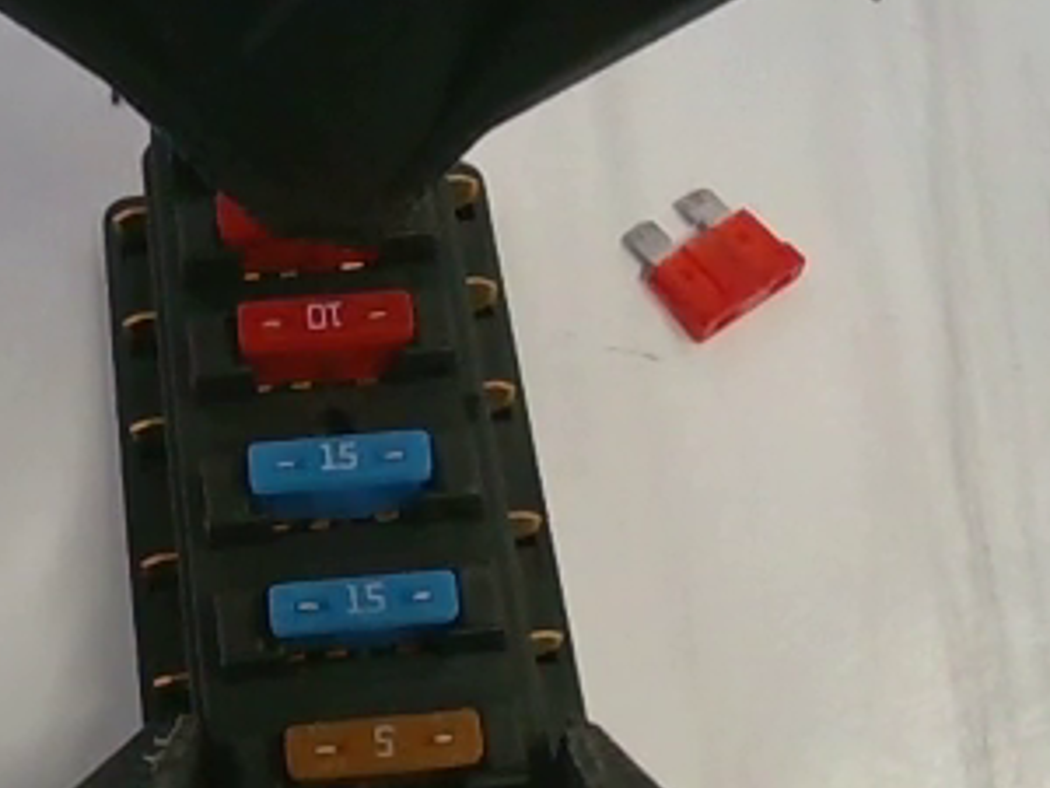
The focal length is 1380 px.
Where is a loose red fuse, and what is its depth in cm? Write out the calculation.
Pixel: (712, 267)
Opposite edges: (653, 296), (760, 224)
Apparent span = sqrt((760 - 653)**2 + (296 - 224)**2) = 129 px
Actual span ~ 1.8 cm
Depth = focal length * actual span / apparent span = 1380 * 1.8 / 129 = 19.3 cm
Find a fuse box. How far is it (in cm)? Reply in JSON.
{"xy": [327, 544], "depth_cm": 14.4}
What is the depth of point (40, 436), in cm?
18.0
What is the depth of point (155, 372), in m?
0.165
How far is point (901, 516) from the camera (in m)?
0.179
